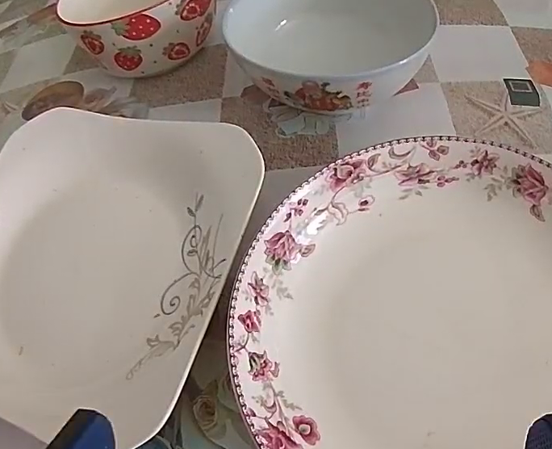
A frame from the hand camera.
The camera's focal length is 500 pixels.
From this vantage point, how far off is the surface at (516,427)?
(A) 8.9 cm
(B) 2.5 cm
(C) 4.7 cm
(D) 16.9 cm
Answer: (D) 16.9 cm
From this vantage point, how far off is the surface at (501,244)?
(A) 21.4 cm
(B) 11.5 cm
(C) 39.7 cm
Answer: (A) 21.4 cm
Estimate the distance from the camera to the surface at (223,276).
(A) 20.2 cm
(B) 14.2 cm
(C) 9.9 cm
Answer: (A) 20.2 cm
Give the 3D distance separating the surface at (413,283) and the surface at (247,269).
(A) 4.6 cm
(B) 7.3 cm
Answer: (B) 7.3 cm
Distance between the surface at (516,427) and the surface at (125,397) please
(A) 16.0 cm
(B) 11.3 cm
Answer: (A) 16.0 cm
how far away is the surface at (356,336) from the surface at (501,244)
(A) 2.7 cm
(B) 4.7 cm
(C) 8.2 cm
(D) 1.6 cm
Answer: (C) 8.2 cm
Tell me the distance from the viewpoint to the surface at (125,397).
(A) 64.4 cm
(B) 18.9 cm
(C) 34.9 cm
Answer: (B) 18.9 cm
